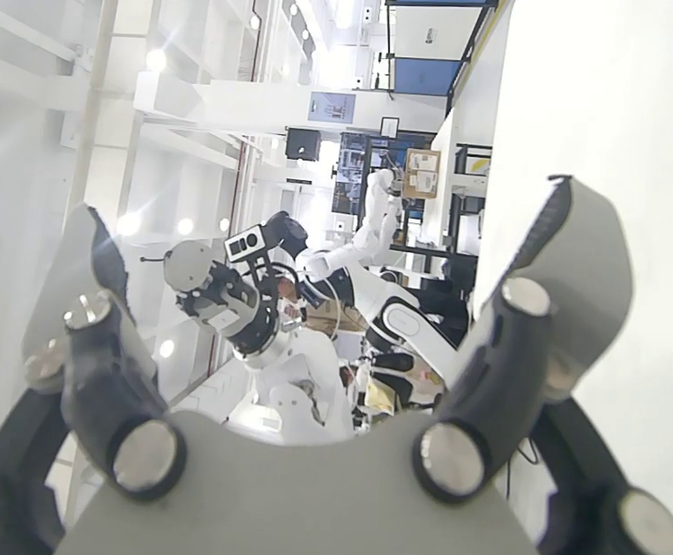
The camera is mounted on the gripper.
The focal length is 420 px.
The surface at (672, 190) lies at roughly 26cm from the camera.
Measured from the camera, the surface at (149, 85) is 527cm away.
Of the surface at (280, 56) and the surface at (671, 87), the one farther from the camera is the surface at (280, 56).
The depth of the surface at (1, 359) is 595cm.
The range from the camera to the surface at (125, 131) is 562cm.
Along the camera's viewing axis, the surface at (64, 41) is 527cm out.
